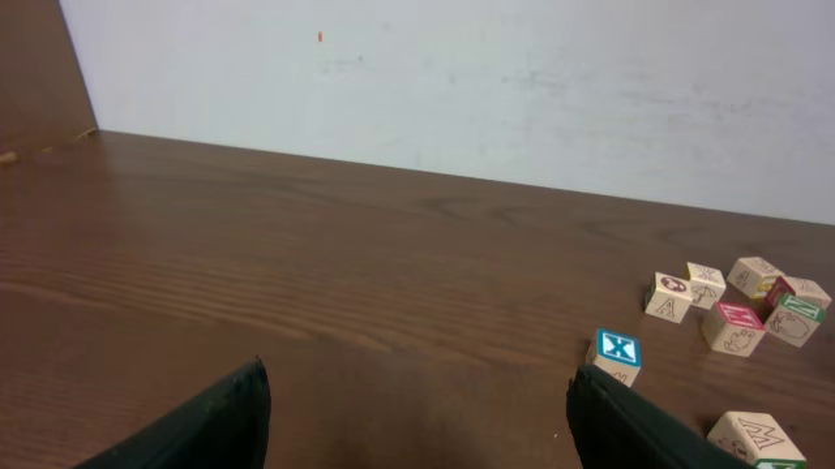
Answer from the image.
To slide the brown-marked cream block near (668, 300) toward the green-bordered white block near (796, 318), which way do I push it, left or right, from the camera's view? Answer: right
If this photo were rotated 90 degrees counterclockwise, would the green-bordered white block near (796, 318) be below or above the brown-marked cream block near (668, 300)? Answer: above
